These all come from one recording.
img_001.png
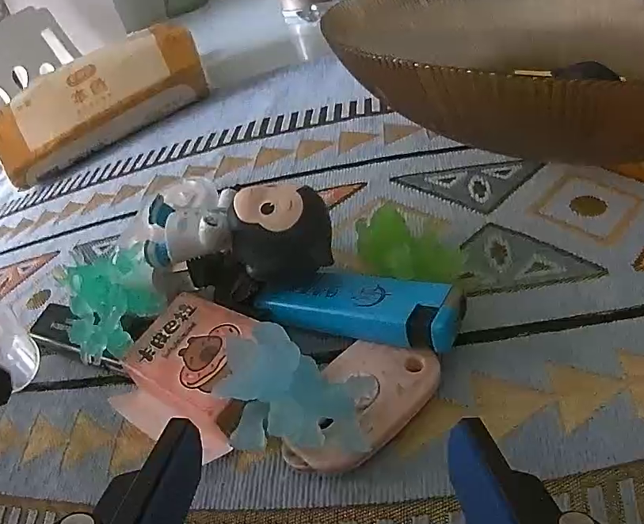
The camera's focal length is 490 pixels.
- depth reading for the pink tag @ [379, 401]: 6 inches
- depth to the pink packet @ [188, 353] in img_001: 6 inches
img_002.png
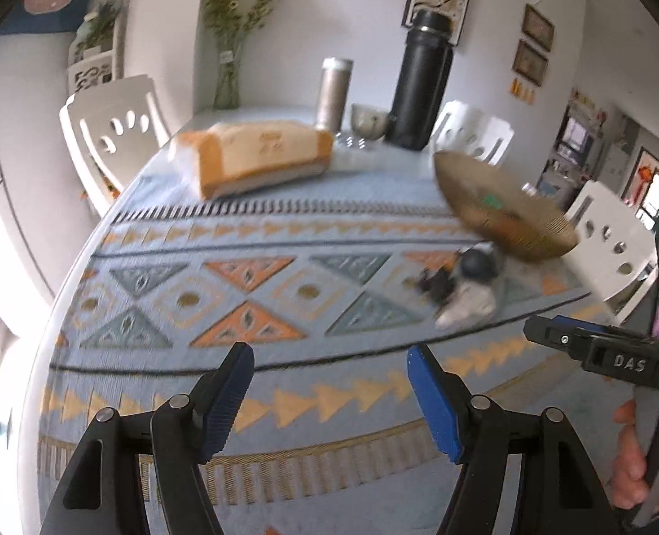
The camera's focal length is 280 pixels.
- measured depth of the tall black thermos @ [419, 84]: 20 inches
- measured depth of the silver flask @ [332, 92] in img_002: 21 inches
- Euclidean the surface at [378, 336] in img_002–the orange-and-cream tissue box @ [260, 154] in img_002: 10 inches
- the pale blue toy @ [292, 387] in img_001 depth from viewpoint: 5 inches
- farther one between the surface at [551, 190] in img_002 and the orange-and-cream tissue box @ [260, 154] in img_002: The surface at [551, 190] in img_002
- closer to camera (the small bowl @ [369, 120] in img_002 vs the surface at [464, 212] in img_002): The surface at [464, 212] in img_002
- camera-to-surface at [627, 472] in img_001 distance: 4 inches
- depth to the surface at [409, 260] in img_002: 11 inches
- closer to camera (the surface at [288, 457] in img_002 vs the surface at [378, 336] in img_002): The surface at [288, 457] in img_002
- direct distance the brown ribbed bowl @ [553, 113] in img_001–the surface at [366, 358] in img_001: 4 inches
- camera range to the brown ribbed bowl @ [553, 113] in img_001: 6 inches
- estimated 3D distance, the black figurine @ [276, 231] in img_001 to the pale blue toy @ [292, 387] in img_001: 2 inches
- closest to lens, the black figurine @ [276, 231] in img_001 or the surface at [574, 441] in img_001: The surface at [574, 441] in img_001
